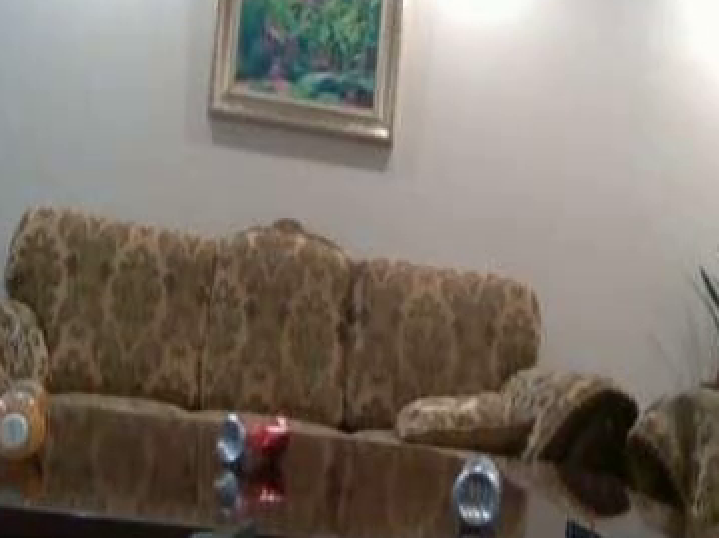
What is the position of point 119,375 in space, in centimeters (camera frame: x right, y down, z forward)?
(-87.2, 29.1, 236.6)

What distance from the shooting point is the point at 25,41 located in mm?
2793

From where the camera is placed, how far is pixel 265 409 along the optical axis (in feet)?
7.82

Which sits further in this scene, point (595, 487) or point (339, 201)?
point (339, 201)

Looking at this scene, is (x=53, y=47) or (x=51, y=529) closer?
(x=51, y=529)

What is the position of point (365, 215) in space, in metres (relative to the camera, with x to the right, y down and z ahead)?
(0.029, -0.176, 2.877)

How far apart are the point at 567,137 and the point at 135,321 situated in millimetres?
1962

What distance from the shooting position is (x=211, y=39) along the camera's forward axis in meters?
2.87

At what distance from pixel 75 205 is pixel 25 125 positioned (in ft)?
1.05

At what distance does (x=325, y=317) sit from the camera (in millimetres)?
2517

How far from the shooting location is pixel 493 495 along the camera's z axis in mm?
777

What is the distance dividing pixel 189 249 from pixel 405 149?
1000mm

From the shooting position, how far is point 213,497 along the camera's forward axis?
0.78 metres

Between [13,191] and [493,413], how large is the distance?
6.810 feet

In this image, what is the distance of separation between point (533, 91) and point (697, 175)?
0.84 m

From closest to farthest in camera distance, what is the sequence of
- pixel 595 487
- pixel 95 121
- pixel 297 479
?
pixel 297 479
pixel 595 487
pixel 95 121

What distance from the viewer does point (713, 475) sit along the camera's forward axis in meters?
1.60

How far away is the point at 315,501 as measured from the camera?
0.82 metres

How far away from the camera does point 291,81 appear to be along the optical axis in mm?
2893

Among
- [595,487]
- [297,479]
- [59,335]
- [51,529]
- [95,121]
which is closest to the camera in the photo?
[51,529]

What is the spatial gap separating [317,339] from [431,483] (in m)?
1.47

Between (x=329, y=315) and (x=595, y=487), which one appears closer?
(x=595, y=487)

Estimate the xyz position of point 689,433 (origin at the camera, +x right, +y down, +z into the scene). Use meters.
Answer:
(0.885, 0.330, 1.687)
